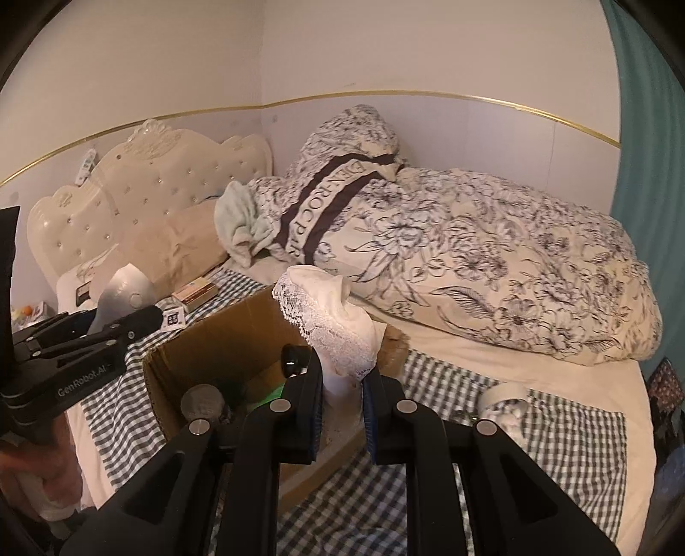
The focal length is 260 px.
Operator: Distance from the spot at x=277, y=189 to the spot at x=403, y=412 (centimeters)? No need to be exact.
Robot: Roughly 72 cm in a straight line.
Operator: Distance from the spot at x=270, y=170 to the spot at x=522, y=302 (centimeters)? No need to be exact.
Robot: Roughly 169 cm in a straight line.
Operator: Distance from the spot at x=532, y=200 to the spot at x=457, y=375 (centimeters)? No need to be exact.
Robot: Roughly 52 cm in a straight line.
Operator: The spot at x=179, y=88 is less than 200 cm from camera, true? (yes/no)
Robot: yes
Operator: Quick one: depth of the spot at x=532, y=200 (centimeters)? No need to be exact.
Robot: 55 cm or so.
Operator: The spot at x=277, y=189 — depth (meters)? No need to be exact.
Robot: Approximately 0.69 m.
